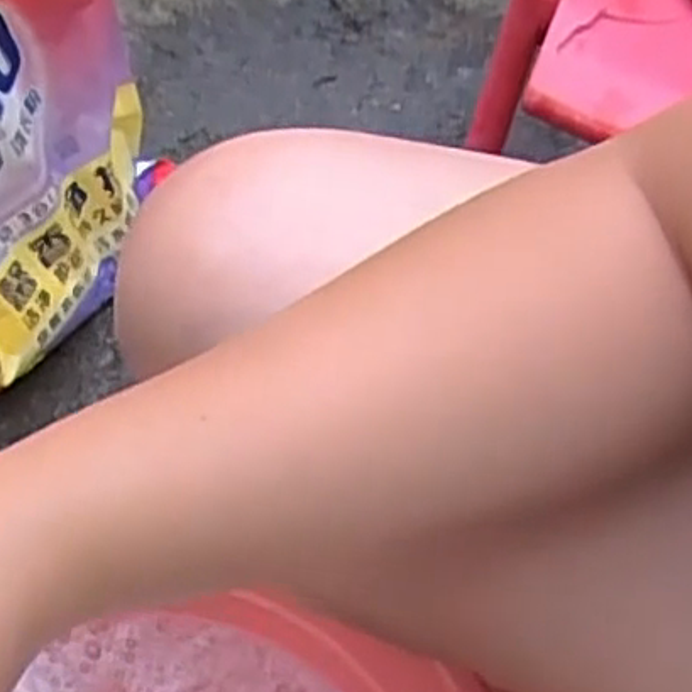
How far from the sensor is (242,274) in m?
0.342

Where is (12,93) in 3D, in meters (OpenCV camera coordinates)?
(-0.212, -0.160, 0.663)

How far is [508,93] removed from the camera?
2.128 ft

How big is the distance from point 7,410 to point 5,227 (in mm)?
155

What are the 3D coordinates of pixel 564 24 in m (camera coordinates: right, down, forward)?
(0.115, -0.172, 0.596)

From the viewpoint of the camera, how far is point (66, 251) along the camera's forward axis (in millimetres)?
745

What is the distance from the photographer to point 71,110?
0.700 m

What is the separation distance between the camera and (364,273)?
28.5 centimetres

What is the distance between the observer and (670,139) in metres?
0.296

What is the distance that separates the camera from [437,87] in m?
0.891

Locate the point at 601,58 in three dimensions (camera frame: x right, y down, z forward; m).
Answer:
(0.134, -0.152, 0.590)

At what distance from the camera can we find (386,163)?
0.385 m

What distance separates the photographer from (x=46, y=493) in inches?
8.45
